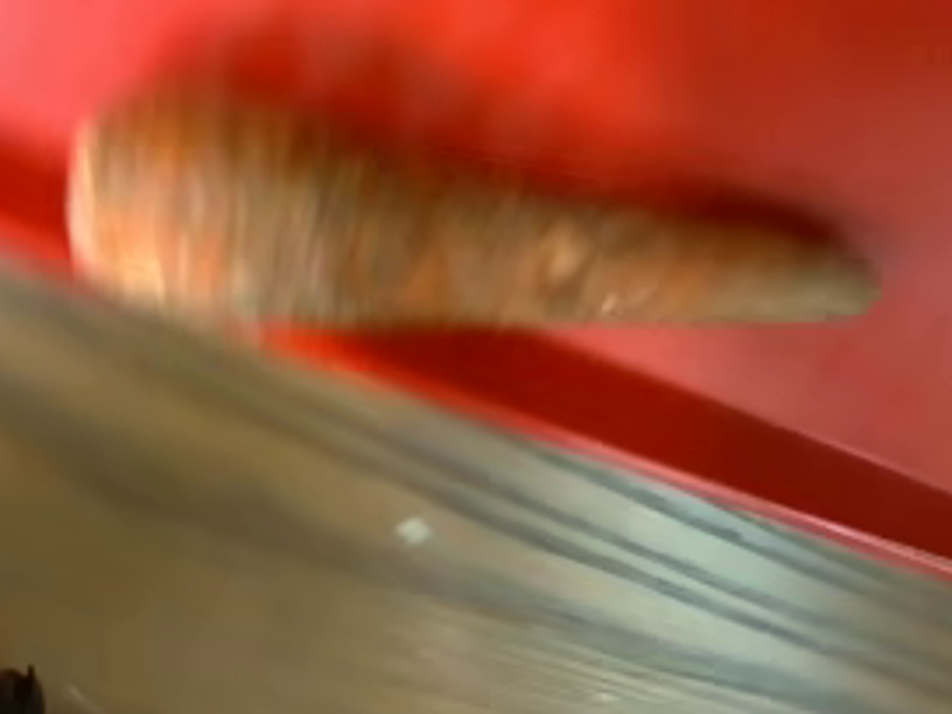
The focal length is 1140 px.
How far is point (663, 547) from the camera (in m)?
0.27
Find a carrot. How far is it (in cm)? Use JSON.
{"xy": [257, 222], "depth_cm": 16.8}
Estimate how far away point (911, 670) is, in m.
0.32
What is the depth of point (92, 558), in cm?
24.9
